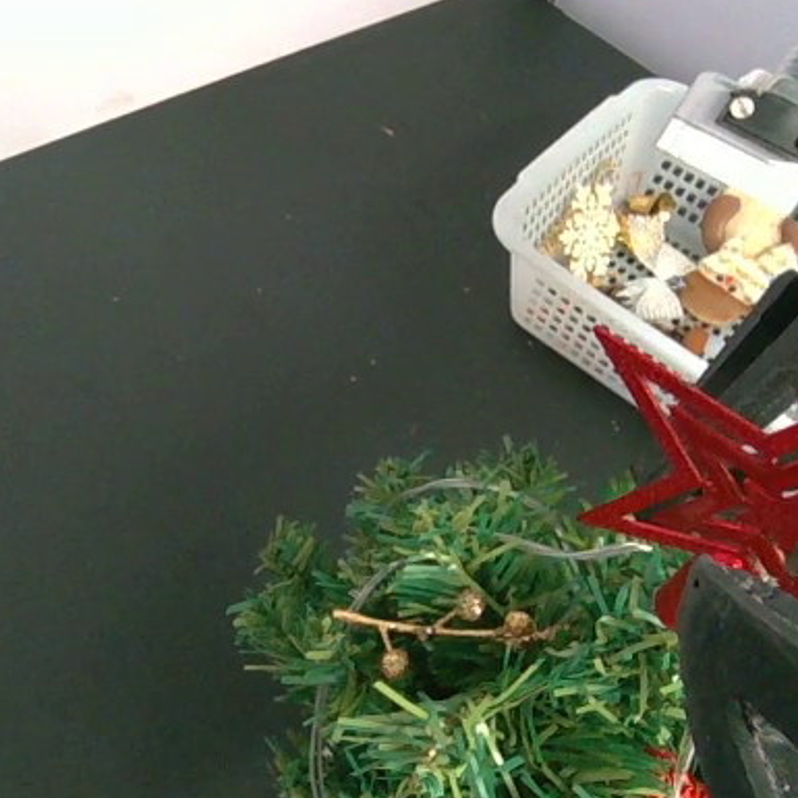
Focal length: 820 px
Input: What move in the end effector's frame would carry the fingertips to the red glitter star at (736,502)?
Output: 3.4 inches right; 1.2 inches down; 2.4 inches forward
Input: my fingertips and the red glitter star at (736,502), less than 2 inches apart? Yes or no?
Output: No
